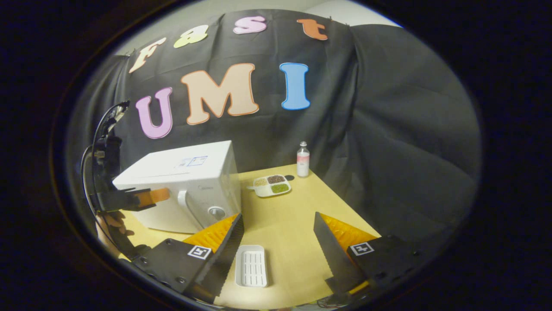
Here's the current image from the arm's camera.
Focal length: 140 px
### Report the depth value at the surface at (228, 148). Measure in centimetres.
Looks like 43.5 cm.

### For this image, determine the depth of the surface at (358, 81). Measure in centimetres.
Somewhere near 62.9 cm.

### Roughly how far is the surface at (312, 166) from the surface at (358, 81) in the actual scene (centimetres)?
Estimated: 72.1 cm.

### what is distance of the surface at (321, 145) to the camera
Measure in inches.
Somewhere near 31.9 in.

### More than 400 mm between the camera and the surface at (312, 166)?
yes

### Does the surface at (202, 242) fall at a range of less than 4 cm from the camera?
no

